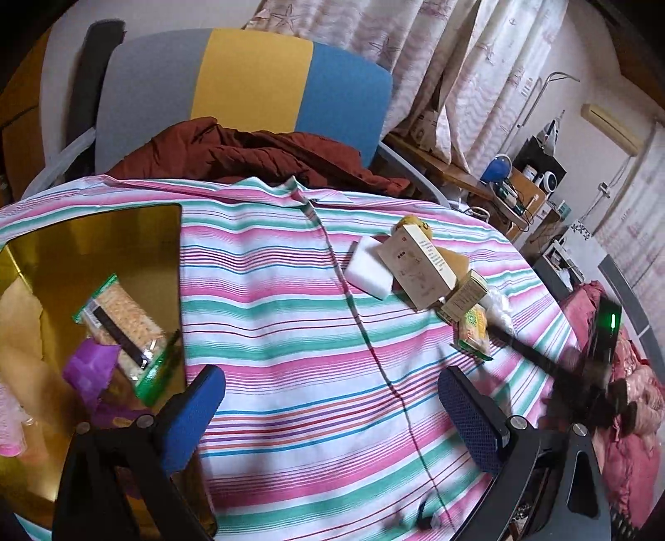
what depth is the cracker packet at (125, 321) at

Approx. 0.153 metres.

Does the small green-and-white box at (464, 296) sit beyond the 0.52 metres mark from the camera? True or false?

False.

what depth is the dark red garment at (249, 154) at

Approx. 0.434 metres.

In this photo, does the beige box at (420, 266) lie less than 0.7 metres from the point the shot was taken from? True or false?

True.

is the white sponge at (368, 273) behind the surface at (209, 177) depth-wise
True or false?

False.

